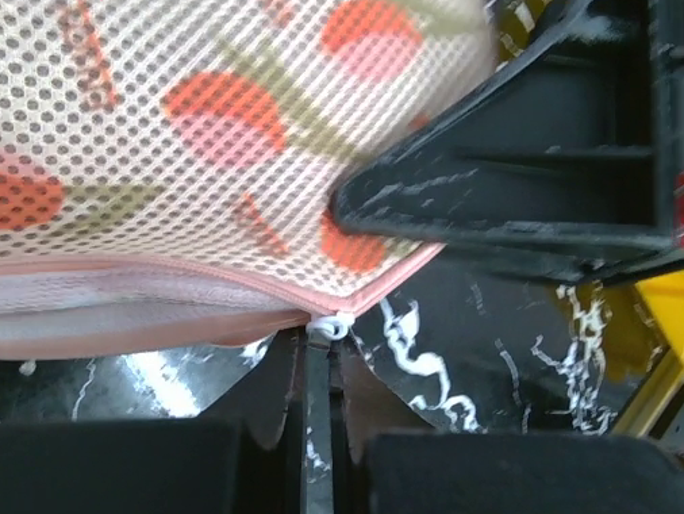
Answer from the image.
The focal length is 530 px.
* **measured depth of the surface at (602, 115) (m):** 0.147
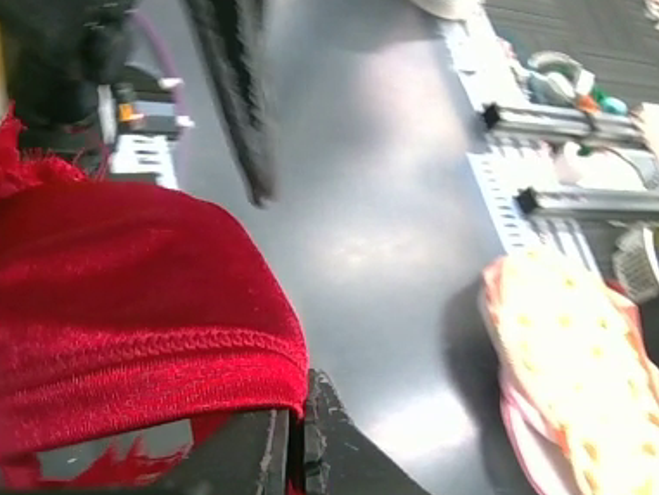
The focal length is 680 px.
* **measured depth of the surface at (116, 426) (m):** 0.106
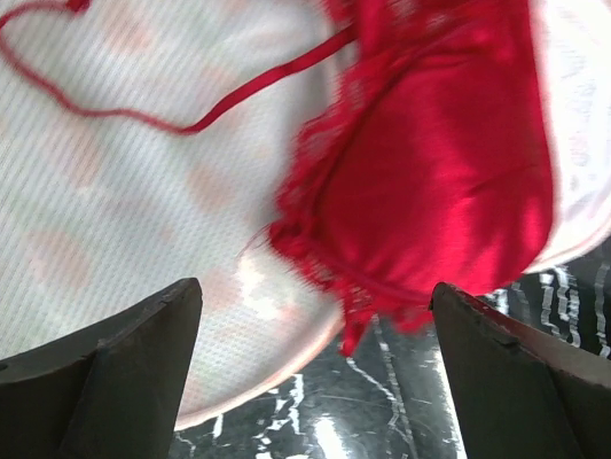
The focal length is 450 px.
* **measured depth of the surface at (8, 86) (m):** 0.174
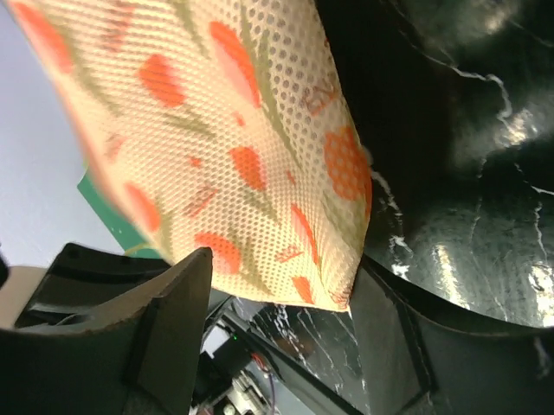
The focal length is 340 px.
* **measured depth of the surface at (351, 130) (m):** 0.111
